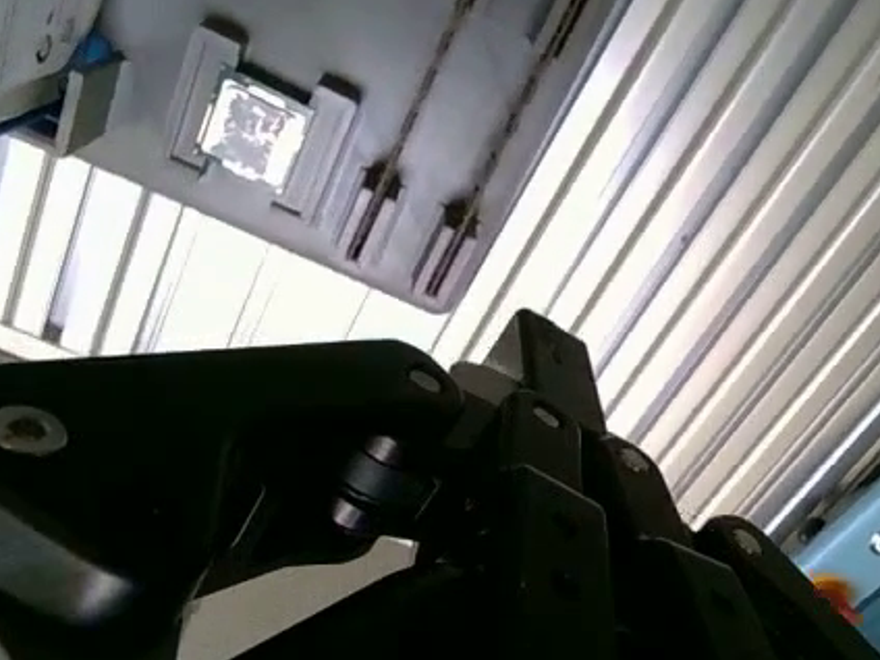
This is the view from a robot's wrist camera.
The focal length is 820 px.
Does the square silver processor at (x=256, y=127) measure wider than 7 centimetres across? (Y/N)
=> N
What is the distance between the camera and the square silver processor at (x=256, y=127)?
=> 31.8 centimetres
